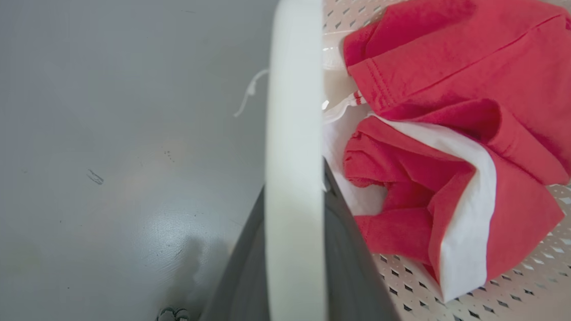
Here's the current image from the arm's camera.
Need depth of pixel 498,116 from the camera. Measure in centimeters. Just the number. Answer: 14.8
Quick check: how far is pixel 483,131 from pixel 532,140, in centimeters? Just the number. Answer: 3.3
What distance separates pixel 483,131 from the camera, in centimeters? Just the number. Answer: 16.0
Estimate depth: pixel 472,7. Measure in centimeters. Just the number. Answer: 14.6
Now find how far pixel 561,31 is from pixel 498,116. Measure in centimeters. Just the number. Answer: 6.7
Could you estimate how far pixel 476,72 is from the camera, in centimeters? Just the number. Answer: 15.3
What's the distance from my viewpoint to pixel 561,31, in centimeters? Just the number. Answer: 13.6
